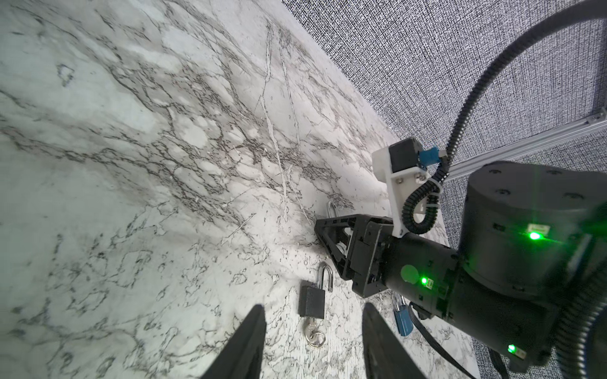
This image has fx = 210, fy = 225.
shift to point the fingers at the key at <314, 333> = Right by 0.3 centimeters, down by 13.9 centimeters.
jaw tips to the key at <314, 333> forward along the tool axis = 7.9 centimeters.
